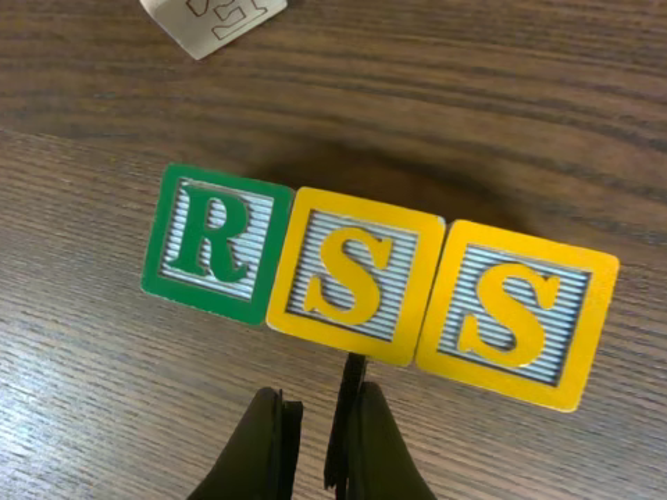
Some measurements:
The yellow-faced cube located at (363, 243) has a width of 30mm.
The yellow-faced cube located at (363, 243) appears at a camera distance of 90mm.
